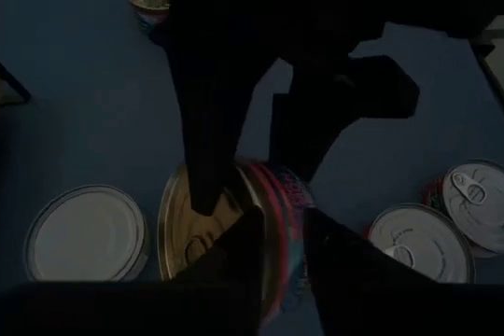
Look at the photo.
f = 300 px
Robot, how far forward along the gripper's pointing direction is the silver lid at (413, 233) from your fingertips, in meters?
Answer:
0.117 meters
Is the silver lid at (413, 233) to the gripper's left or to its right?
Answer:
Right
